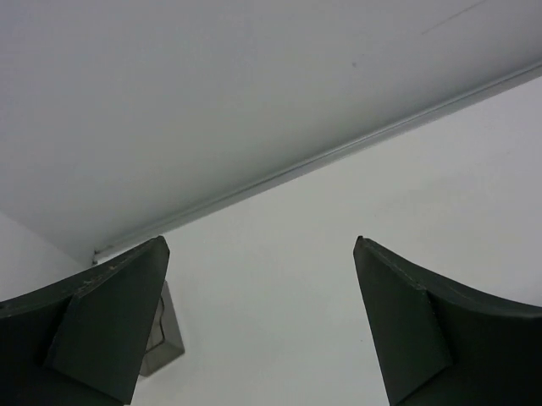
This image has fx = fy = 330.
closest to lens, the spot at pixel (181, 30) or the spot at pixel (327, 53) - The spot at pixel (181, 30).
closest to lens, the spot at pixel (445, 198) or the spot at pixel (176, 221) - The spot at pixel (445, 198).
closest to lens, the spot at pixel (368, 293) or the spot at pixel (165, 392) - The spot at pixel (368, 293).
